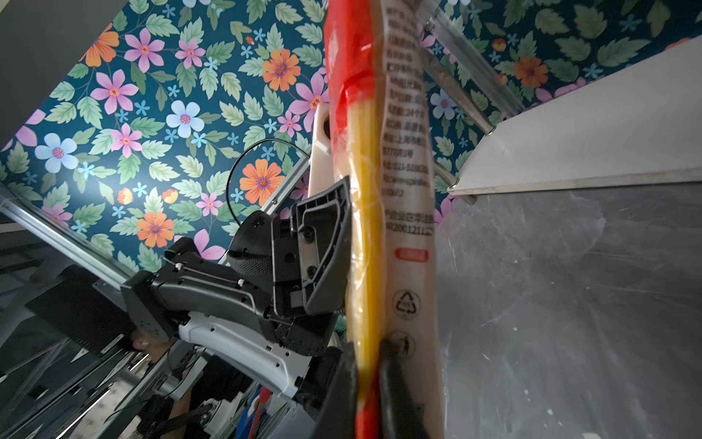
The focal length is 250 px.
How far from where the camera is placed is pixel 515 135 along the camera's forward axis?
1.636ft

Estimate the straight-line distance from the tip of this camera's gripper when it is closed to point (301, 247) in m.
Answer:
0.09

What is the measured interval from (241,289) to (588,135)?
48.8cm

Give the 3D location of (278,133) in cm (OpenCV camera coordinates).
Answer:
(-24.2, -20.2, 66.7)

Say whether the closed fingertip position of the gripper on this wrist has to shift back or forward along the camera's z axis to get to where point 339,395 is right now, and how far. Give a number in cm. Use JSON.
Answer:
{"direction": "back", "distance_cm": 2.9}

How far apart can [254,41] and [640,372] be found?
87.2 cm

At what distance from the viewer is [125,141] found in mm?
610

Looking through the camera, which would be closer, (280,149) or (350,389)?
(350,389)

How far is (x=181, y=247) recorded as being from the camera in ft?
1.14

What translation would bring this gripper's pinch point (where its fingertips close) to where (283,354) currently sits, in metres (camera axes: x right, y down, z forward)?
(-0.128, 0.153, 0.279)

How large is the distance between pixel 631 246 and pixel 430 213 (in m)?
0.33

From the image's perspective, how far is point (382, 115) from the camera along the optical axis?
0.281 ft

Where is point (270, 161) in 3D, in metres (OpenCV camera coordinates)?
(-0.265, -0.130, 0.671)

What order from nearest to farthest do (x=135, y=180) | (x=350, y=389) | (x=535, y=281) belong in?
1. (x=350, y=389)
2. (x=535, y=281)
3. (x=135, y=180)

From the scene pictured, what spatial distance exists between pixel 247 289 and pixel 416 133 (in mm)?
284

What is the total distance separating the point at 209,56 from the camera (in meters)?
0.63

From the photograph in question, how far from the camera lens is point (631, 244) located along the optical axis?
272 millimetres

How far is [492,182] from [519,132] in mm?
126

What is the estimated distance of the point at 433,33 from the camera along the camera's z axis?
70.3 cm

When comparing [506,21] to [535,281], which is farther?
[506,21]

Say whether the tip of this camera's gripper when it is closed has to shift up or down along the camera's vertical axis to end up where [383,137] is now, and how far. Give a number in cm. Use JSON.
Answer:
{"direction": "up", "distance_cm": 7.5}

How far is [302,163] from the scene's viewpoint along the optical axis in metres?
0.65

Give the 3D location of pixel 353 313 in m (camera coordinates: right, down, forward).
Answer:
(-0.005, 0.032, 0.082)

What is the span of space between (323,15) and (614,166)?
0.71m

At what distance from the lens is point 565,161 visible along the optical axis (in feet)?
1.11

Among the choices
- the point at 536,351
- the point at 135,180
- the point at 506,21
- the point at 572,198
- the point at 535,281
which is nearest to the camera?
the point at 536,351

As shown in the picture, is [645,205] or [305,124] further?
[305,124]
